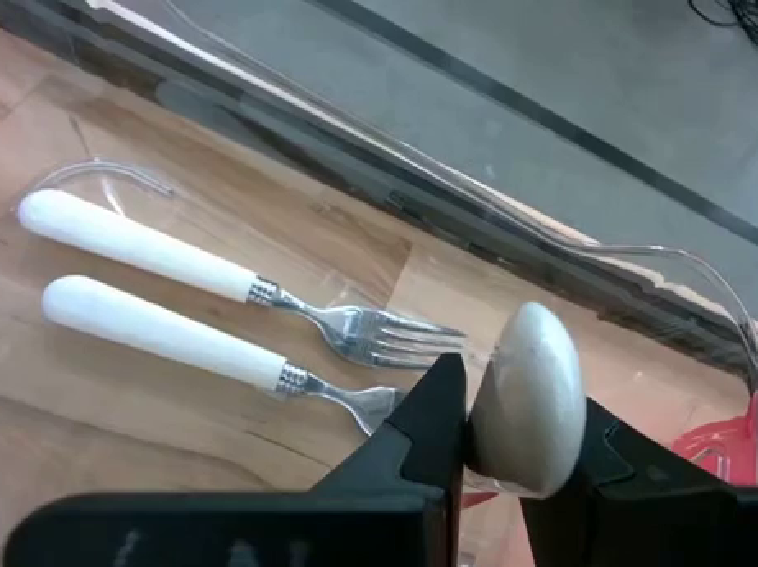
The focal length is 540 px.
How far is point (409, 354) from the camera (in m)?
0.227
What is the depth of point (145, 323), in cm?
19.1
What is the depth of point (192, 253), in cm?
20.5
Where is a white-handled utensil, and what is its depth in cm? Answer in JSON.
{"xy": [529, 394], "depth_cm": 7.1}
